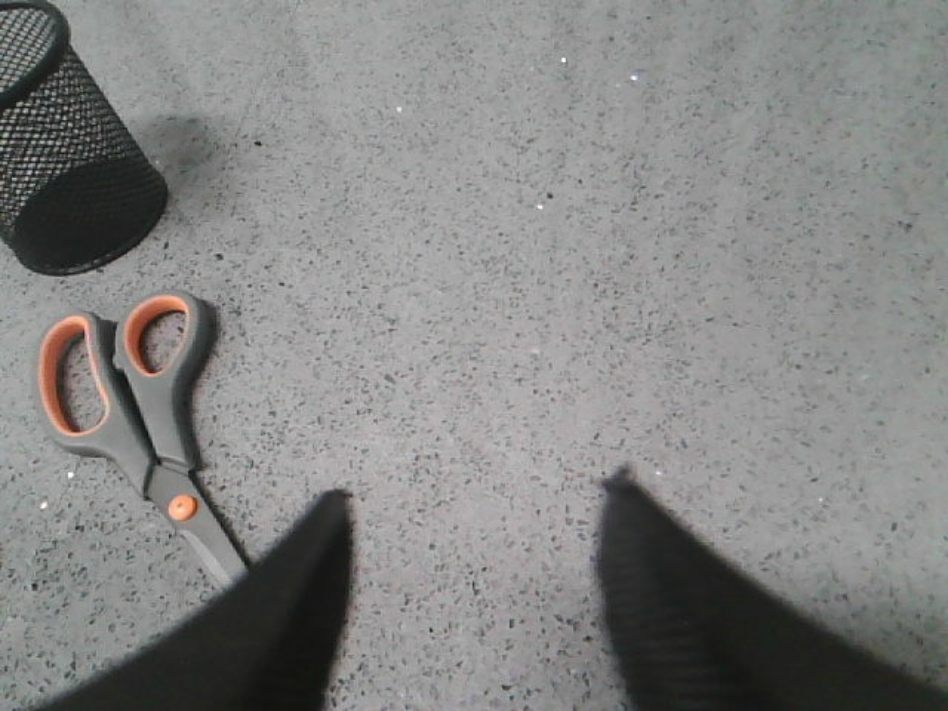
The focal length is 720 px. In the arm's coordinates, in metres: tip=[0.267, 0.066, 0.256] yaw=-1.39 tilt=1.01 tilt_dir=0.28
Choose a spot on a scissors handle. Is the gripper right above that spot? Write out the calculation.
Scissors handle: at (163, 391)
Spot straight below the gripper: (562, 706)
Error right in the picture ≈ -0.153 m
Error up in the picture ≈ 0.126 m
Picture right, in the arm's axes = (cos(yaw), sin(yaw)) = (cos(-1.39), sin(-1.39)) = (0.180, -0.984)
Picture up, in the arm's axes = (-sin(yaw), cos(yaw)) = (0.984, 0.180)
Move = error right · picture right + error up · picture up = -0.153 · (0.180, -0.984) + 0.126 · (0.984, 0.180) = (0.096, 0.173) m
Goal = tip + move = (0.267, 0.066) + (0.096, 0.173) = (0.363, 0.239) m
Length of the move = √(0.096² + 0.173²) = 0.198 m
Lined up (within 0.02 m)? 0.198 ≥ 0.02, so no
